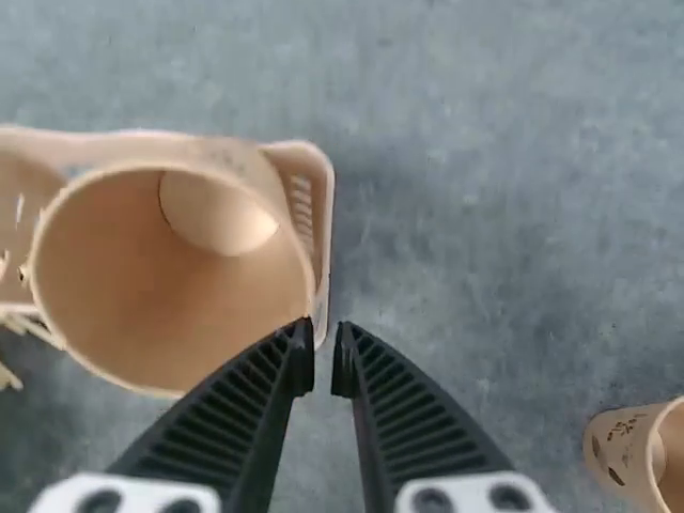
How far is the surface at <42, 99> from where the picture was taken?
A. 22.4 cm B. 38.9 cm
B.
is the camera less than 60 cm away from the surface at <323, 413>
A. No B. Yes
B.
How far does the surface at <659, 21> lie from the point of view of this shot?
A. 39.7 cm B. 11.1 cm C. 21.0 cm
A.
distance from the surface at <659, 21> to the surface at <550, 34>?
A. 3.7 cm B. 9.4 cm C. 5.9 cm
B.
